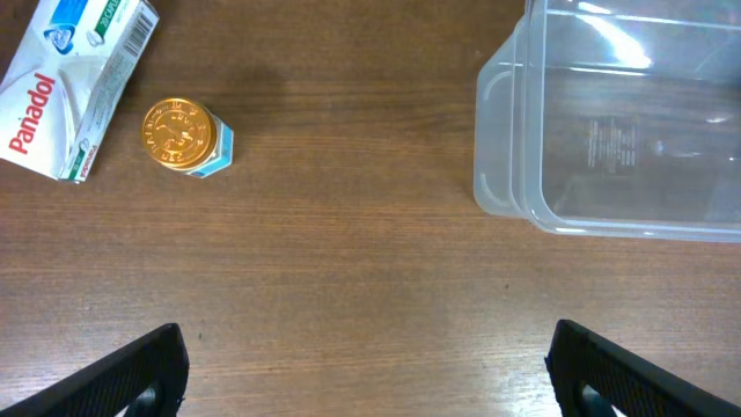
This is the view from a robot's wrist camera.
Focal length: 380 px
Input: How far is it, along the gripper's heading, from the fingertips to the white Panadol box seen at column 86, row 38? Answer in a sentence.
Output: The forward distance from the fingertips along the gripper's axis to the white Panadol box seen at column 86, row 38 is 17.4 cm.
Input: Would you say the white Panadol box seen at column 86, row 38 is left or right of the gripper? Answer in a sentence.
Output: In the photo, the white Panadol box seen at column 86, row 38 is found to the left of the gripper.
Input: Where does the white Panadol box seen at column 86, row 38 lie vertically with respect to the gripper's line of approach, according to the wrist camera? Answer in a sentence.
Output: The vertical component of the white Panadol box seen at column 86, row 38's offset from the gripper axis, in the wrist image, is 6.6 cm up.
